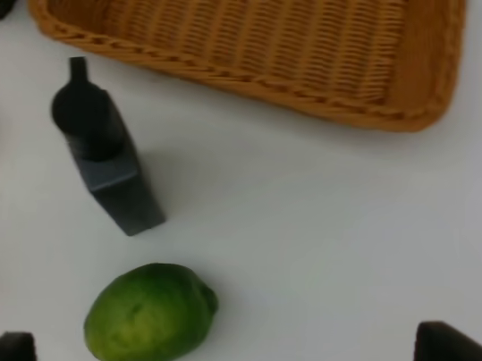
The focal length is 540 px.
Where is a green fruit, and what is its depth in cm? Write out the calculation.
Location: (149, 314)
Endpoints: (87, 347), (208, 287)
Apparent size = √((208 - 87)² + (347 - 287)²) = 135 px
Actual size ≈ 8.5 cm
Distance from the camera = focal length · actual size / apparent size = 540 · 8.5 / 135 = 34.0 cm
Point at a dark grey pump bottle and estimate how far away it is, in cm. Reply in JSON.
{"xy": [101, 151], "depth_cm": 28.7}
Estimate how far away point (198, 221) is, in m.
0.41
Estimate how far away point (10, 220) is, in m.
0.41
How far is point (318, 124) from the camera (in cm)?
42.8
